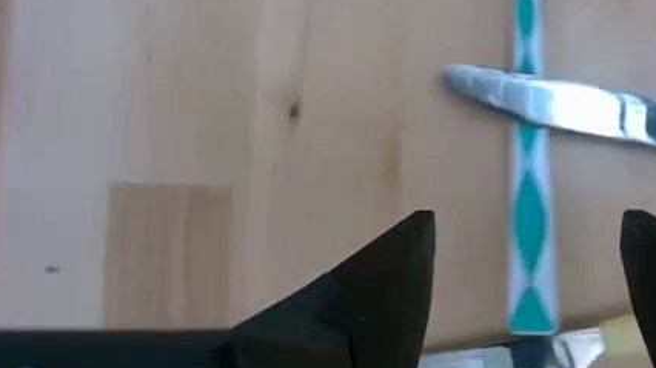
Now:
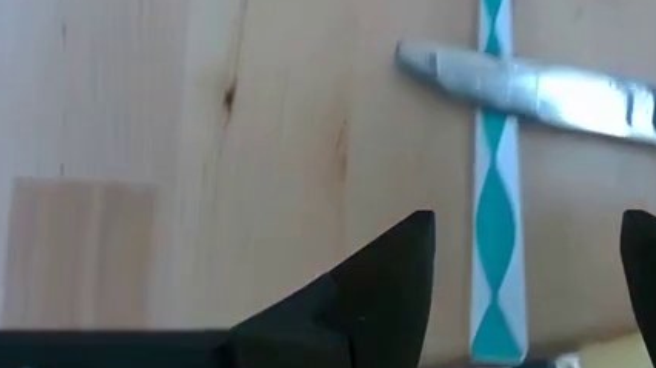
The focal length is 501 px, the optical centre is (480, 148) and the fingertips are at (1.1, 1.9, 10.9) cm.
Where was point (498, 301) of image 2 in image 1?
[534, 283]
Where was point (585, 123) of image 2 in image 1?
[599, 132]
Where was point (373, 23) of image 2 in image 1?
[419, 47]
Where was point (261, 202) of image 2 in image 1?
[324, 203]
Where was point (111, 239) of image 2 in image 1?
[194, 237]
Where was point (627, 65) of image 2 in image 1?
[640, 79]
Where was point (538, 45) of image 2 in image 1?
[565, 62]
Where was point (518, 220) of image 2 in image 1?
[549, 216]
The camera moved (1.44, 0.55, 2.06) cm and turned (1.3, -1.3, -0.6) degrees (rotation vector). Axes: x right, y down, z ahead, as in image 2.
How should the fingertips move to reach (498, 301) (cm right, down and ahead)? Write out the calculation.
Match in image 1: (534, 283)
Lens distortion: small
Corrected for the turn = (534, 283) rotated by (-1.3, 1.3, 0.6) degrees = (544, 296)
Shift in x = 544 − 498 = 46 px
Pixels from centre = 544 − 480 = 64 px
Depth = (focal length × move right − pixels from centre × move ahead) / shift = (501 × 1.44 − 64 × 2.06) / 46 = (721.44 − 131.84) / 46 = 589.6 / 46 = 12.8 cm
Right of the camera = (x − centre x) × depth / focal length = (498 − 480) × 12.8 / 501 = 0.5 cm
Down from the camera = (y − centre y) × depth / focal length = (301 − 148) × 12.8 / 501 = 3.9 cm
From the fingertips = (right, down, depth) − fingertips = (0.5, 3.9, 12.8) − (1.1, 1.9, 10.9) = (-0.6, 2.0, 1.9) cm
Between the fingers? no
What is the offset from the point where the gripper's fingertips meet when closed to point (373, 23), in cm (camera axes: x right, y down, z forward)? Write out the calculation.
Match in image 1: (419, 47)
Lens distortion: small
Corrected for the turn = (419, 47) rotated by (-1.3, 1.3, 0.6) degrees = (432, 58)
Shift in x = 432 − 373 = 59 px
Pixels from centre = 432 − 480 = -48 px
Depth = (focal length × move right − pixels from centre × move ahead) / shift = (501 × 1.44 − (-48) × 2.06) / 59 = (721.44 − (-98.88)) / 59 = 820.32 / 59 = 13.9 cm
Right of the camera = (x − centre x) × depth / focal length = (373 − 480) × 13.9 / 501 = -3.0 cm
Down from the camera = (y − centre y) × depth / focal length = (23 − 148) × 13.9 / 501 = -3.5 cm
From the fingertips = (right, down, depth) − fingertips = (-3.0, -3.5, 13.9) − (1.1, 1.9, 10.9) = (-4.1, -5.4, 3.0) cm
Between the fingers? no
